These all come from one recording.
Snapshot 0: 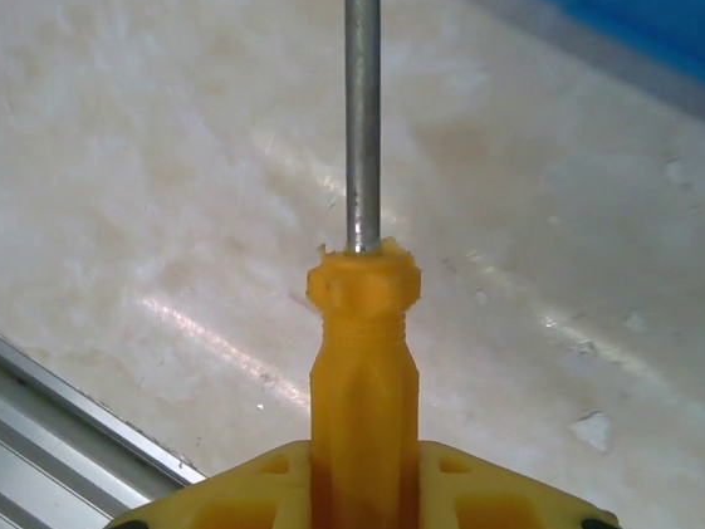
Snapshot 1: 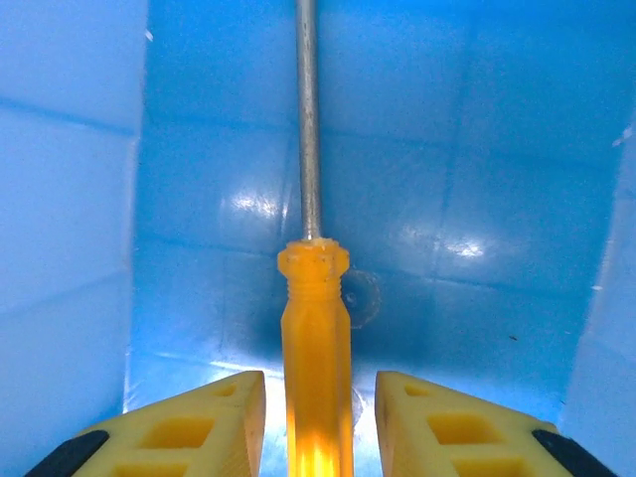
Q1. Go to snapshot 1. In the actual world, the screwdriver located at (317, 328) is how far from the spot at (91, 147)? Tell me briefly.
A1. Approximately 6.8 cm.

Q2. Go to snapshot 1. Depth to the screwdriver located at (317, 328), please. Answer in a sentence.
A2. Its depth is about 9.0 cm.

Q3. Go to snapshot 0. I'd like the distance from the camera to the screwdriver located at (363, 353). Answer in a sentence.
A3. I'd estimate 7.3 cm.

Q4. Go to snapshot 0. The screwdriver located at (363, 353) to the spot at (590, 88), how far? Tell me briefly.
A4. Somewhere around 15.3 cm.

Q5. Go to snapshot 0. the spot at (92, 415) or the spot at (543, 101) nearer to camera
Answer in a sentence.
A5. That would be the spot at (543, 101).

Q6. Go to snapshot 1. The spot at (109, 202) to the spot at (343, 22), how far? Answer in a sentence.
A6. That's roughly 7.5 cm.

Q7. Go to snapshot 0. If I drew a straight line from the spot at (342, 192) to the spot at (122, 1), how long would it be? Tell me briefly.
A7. Somewhere around 11.9 cm.

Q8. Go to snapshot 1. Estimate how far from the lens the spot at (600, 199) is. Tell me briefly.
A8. Close to 9.9 cm.

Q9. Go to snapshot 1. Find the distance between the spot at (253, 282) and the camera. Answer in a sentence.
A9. Its depth is about 11.0 cm.

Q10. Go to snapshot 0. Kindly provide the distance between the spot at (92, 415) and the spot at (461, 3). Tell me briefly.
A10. About 22.4 cm apart.

